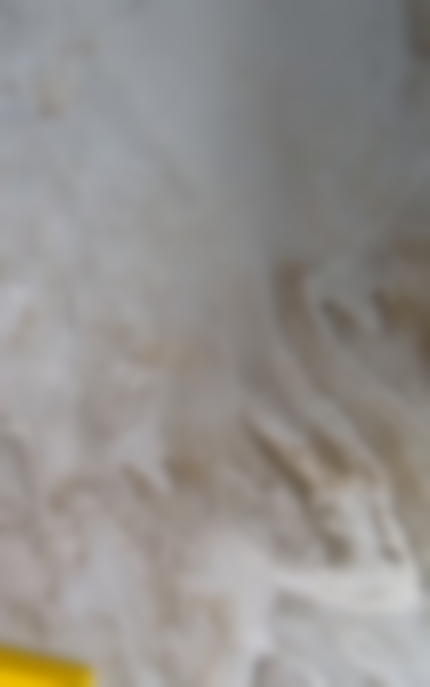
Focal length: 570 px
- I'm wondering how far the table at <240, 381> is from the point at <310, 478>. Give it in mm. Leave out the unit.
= 43
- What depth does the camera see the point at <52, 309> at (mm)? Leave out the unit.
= 228
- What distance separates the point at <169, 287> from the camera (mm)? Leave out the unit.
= 218
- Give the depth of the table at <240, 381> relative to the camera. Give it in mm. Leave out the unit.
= 212
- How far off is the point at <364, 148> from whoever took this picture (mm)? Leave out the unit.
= 204
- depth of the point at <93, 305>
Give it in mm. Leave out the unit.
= 224
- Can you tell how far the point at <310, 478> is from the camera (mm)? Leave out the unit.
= 207
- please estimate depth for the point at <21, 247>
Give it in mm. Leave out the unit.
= 230
